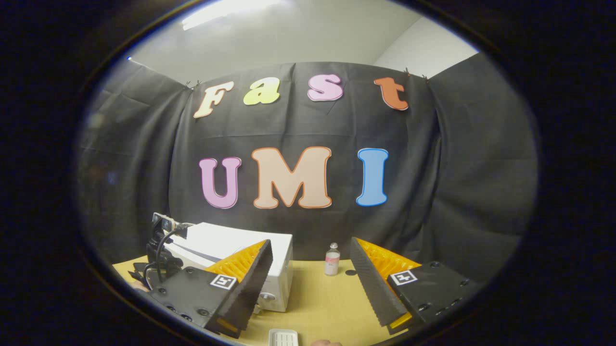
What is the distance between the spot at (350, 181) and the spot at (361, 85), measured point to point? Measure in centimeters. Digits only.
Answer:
61.2
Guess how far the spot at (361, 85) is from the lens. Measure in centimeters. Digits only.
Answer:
68.4
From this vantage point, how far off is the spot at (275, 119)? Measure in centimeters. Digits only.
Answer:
71.9
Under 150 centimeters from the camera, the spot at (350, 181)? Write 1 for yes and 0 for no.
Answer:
1
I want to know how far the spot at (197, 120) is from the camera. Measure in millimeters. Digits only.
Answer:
751
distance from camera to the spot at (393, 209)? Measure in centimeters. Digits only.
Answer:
66.8
